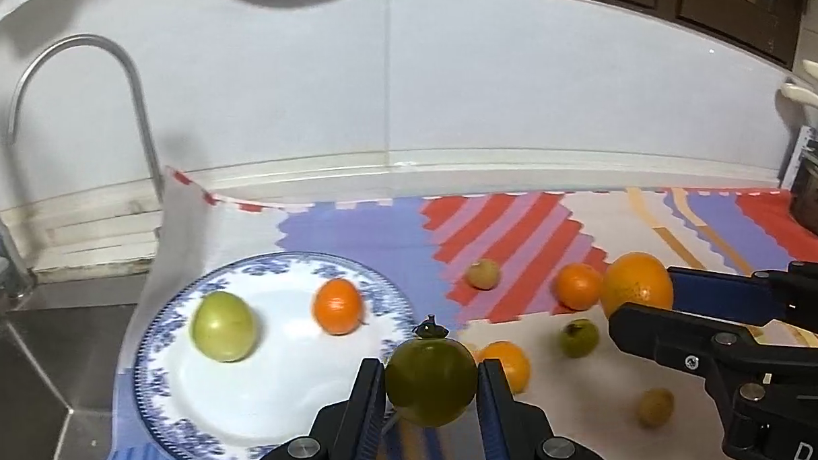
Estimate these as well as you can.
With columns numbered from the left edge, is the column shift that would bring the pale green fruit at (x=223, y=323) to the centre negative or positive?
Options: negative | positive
positive
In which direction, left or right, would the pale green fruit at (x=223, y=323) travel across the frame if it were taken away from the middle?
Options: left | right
left
